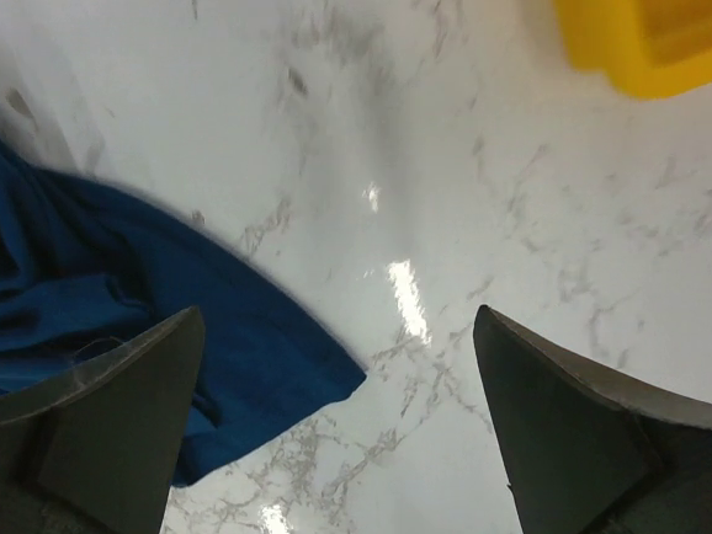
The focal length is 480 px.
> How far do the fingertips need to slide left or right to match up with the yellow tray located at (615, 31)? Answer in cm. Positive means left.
-9.8
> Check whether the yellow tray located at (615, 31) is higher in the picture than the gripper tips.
yes
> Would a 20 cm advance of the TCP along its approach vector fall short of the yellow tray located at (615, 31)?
no
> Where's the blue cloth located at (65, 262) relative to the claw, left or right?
left
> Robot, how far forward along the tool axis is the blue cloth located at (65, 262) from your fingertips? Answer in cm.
5.8
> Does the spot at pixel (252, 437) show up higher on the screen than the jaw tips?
no
